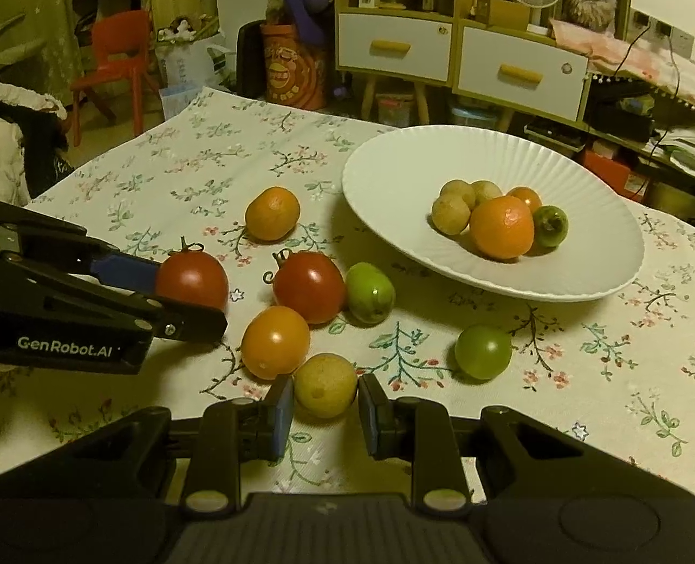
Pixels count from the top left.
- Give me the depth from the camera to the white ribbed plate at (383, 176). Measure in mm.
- 275 millimetres
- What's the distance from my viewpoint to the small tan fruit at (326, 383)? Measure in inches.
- 5.7 inches
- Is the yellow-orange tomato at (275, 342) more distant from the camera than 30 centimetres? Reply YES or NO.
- NO
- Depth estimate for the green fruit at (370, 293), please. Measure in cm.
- 20.4 centimetres
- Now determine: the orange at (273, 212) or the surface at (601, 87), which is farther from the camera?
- The surface at (601, 87)
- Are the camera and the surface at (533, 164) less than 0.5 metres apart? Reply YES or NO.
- YES
